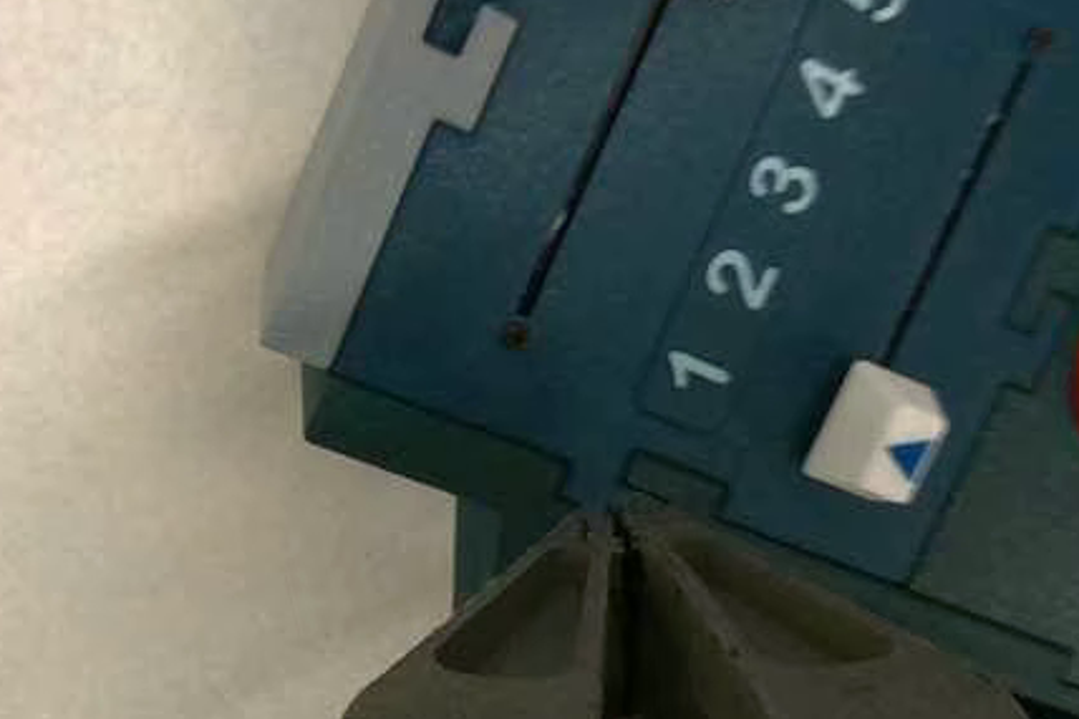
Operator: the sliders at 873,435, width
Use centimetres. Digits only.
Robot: 1.9
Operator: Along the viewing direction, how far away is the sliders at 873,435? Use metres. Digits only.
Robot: 0.165
